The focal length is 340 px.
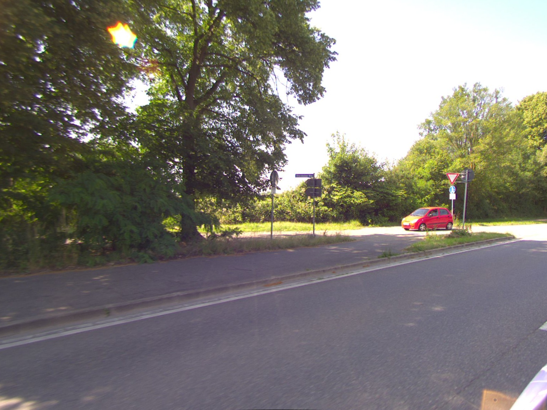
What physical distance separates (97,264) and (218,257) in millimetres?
2766

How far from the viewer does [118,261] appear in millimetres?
7627

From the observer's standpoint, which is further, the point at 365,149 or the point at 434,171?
the point at 434,171

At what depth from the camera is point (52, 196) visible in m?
6.83

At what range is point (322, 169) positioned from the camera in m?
27.2

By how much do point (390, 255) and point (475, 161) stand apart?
28978 mm

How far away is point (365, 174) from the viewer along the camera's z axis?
26764 mm

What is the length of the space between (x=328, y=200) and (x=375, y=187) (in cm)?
506

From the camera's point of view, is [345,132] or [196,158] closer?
[196,158]

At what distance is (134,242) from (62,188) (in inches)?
74.8

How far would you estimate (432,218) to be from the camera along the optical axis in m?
21.4

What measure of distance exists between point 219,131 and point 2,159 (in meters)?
7.15

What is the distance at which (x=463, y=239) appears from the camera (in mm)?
12615

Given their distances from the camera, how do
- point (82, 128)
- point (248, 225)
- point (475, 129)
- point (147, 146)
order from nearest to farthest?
point (82, 128) < point (147, 146) < point (248, 225) < point (475, 129)

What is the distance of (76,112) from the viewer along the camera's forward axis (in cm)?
735

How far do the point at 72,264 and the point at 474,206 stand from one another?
3605 centimetres

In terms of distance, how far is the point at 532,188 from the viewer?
42011mm

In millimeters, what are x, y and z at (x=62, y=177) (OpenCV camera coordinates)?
(-5371, -672, 8765)

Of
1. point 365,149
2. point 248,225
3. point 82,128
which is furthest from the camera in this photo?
point 365,149

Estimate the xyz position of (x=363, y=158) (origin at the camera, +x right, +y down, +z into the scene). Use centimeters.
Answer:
(753, -373, 2815)

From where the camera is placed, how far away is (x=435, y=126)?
3618cm

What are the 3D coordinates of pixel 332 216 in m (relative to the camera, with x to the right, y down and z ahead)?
(4.50, 0.87, 25.69)
